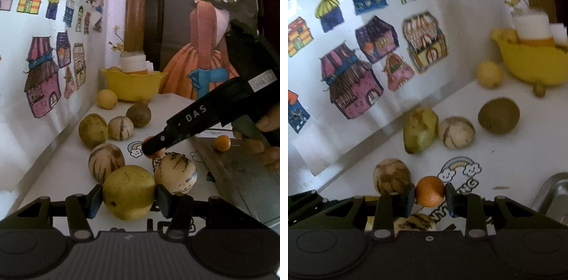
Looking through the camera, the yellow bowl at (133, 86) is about forty-five centimetres away.
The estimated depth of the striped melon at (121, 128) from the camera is twenty-eight centimetres.
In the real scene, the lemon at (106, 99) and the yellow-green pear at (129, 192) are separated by thirty-four centimetres, point to point.
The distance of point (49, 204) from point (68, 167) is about fifteen centimetres.
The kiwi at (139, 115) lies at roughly thirty-three centimetres from the camera.
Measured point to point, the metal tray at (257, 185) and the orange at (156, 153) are twenty centimetres apart.
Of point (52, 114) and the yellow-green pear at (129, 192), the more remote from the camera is point (52, 114).
